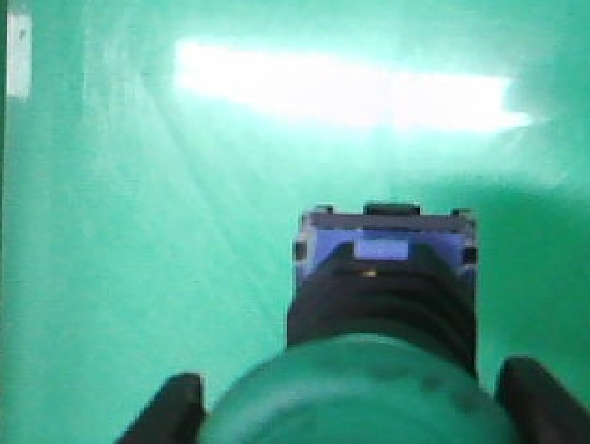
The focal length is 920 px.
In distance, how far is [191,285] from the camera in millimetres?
238

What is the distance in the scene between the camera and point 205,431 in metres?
0.094

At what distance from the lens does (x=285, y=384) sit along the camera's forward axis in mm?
90

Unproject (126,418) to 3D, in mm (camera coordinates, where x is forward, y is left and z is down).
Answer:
(247, 44, 51)

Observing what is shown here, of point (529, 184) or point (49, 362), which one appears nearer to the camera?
point (529, 184)

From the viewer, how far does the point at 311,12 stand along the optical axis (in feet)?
0.724

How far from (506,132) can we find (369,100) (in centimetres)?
3.3

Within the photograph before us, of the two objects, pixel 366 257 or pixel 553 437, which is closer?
pixel 553 437

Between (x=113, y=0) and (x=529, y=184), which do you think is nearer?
(x=529, y=184)

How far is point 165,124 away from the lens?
9.26 inches

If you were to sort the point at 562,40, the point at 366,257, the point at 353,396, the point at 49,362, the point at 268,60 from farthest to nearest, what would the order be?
the point at 49,362
the point at 268,60
the point at 562,40
the point at 366,257
the point at 353,396

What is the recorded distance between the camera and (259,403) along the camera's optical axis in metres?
0.090

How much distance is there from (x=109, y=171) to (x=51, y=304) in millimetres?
39

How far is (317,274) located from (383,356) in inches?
1.46

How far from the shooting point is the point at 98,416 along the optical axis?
9.81 inches

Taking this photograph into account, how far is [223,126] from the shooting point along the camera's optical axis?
231 millimetres

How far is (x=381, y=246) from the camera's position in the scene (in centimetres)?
12.9

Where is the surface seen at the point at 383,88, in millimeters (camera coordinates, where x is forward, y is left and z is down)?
(217, -21, -32)

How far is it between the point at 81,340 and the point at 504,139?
122mm

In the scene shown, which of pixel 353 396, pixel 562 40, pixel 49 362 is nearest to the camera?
pixel 353 396

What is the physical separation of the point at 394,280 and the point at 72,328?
0.146 metres

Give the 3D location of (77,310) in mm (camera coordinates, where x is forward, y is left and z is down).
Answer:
(247, 57, 23)

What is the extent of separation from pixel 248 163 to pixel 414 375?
146 mm
